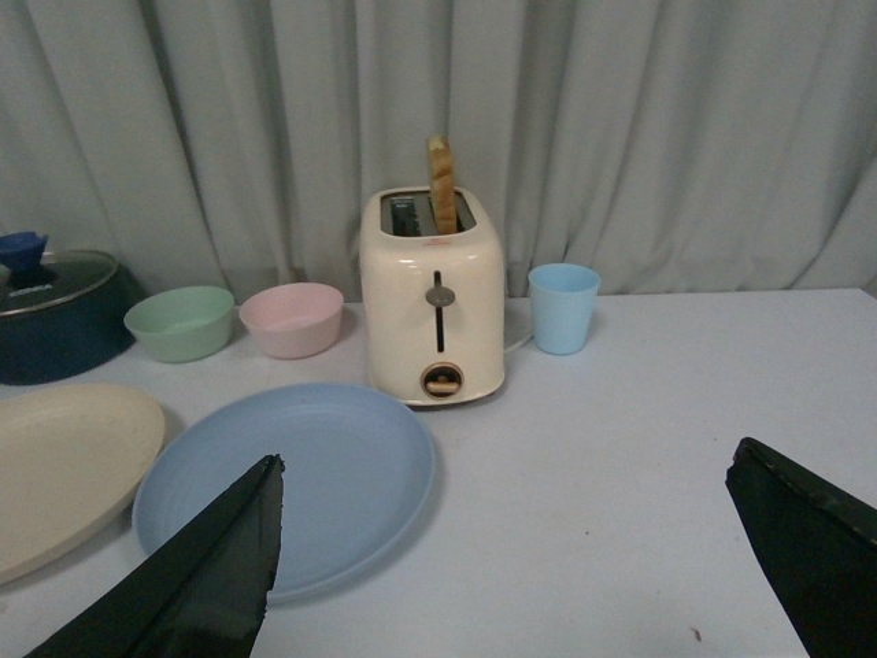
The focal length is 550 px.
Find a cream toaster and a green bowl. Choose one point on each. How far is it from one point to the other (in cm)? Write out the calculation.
Cream toaster: at (433, 287), depth ≈ 46.0 cm
Green bowl: at (174, 335), depth ≈ 58.9 cm
Offset in the image plane ≈ 28.5 cm
Depth offset = 58.9 - 46.0 = 12.9 cm
Total distance = √(offset in the image plane² + depth offset²) = √(28.5² + 12.9²) = 31.3 cm
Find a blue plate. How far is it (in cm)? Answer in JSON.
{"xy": [358, 453], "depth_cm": 47.8}
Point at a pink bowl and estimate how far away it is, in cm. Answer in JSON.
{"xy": [272, 311], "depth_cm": 66.7}
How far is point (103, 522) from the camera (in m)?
0.40
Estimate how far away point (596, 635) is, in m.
0.34
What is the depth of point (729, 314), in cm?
68.1
